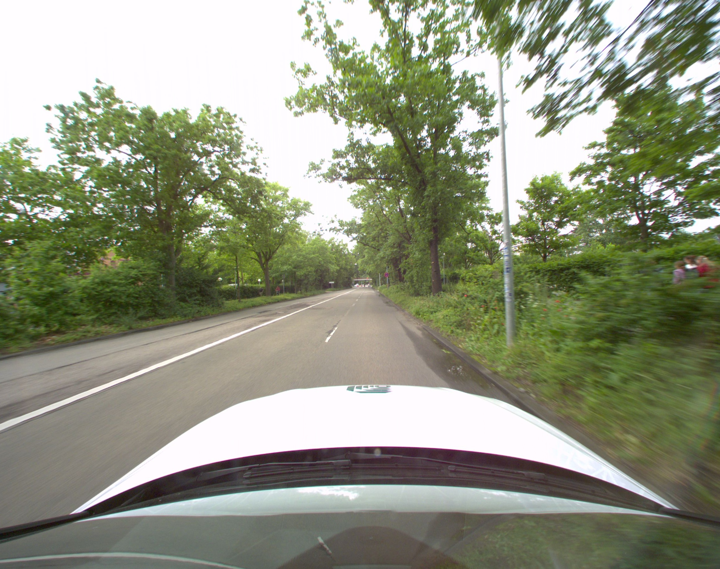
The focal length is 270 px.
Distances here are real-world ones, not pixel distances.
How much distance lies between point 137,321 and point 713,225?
23582 millimetres

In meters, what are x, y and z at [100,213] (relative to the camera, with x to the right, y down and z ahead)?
(-16.27, -4.20, 16.55)

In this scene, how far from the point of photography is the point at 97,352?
7.25m

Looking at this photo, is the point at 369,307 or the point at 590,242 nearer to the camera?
the point at 369,307

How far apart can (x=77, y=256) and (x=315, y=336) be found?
16.8 meters

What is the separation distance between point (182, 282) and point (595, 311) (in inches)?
767

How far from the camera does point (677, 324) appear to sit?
3.00 meters

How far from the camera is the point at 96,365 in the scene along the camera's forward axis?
5714 mm

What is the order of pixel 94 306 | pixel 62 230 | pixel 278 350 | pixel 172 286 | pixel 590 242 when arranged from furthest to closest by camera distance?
pixel 590 242 → pixel 62 230 → pixel 172 286 → pixel 94 306 → pixel 278 350

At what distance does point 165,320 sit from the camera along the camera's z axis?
14.2m

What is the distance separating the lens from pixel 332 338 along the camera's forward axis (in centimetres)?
763

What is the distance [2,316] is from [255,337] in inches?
311

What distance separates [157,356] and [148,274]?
9873mm

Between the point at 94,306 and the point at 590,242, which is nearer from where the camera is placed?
the point at 94,306

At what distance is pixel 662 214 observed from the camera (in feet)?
43.8

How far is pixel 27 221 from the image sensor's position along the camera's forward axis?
1614 centimetres

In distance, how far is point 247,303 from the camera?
78.2ft

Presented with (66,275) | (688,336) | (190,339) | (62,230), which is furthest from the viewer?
(62,230)

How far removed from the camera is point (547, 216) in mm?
19380

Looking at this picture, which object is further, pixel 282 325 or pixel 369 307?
pixel 369 307

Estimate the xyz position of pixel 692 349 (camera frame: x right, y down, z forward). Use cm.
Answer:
(345, 69, 284)

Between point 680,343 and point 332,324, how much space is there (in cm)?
874

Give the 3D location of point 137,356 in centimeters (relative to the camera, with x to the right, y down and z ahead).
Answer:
(-530, 170, 628)
